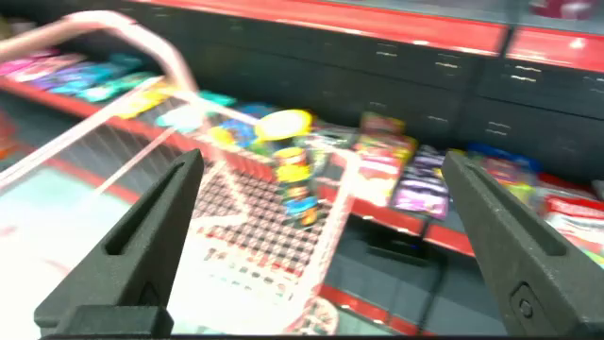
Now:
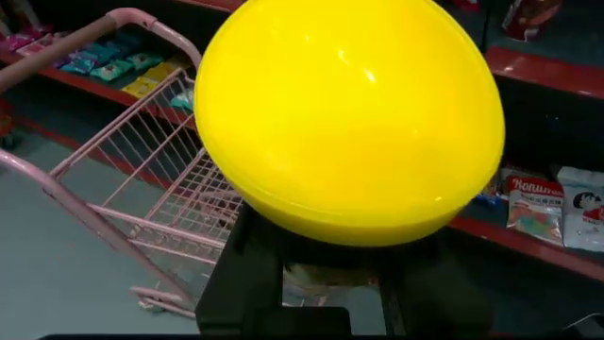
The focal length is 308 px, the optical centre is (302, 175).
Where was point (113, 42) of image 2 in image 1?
[109, 63]
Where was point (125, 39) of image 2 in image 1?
[122, 59]
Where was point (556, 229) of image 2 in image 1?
out of view
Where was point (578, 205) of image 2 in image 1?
out of view
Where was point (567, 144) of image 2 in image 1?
out of view
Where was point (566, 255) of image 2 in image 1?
out of view
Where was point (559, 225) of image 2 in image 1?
out of view
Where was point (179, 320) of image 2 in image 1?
out of view
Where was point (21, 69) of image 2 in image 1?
out of view
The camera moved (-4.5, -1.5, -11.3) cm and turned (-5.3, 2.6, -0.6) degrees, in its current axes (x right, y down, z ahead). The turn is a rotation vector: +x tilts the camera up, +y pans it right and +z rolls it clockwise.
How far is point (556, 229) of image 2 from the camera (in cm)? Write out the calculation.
Same point in image 1: out of view, so can't triangulate
Depth by eye ≈ 74.0 cm
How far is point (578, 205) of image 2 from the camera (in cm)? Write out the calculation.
Same point in image 1: out of view, so can't triangulate
Depth by eye ≈ 76.3 cm
